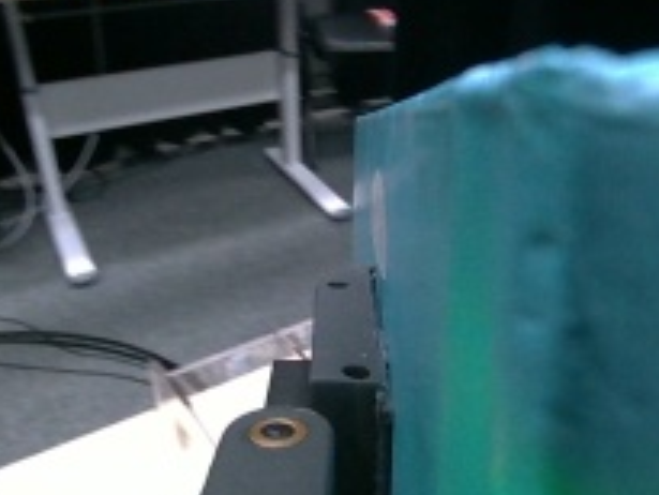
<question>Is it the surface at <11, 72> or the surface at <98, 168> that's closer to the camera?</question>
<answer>The surface at <11, 72>.</answer>
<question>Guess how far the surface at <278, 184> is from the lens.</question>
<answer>About 2.31 m.</answer>
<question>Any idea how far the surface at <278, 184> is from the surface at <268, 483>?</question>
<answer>About 2.26 m.</answer>
